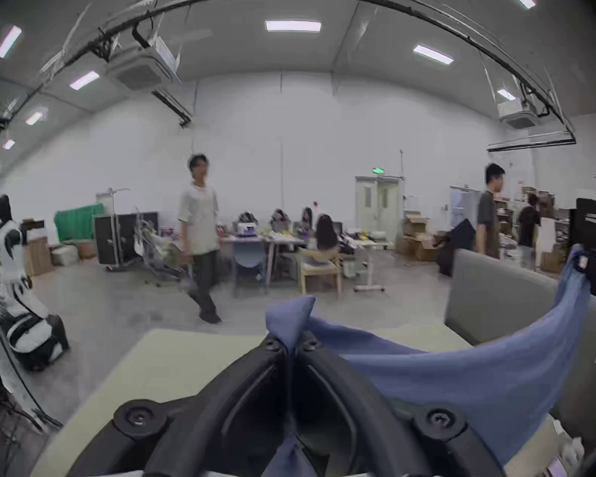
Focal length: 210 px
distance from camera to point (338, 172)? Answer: 5878 millimeters
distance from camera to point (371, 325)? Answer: 2188 millimeters
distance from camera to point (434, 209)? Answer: 6255 millimeters
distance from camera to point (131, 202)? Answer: 5465 millimeters
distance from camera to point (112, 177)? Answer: 5258 millimeters
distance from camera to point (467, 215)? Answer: 6615 millimeters
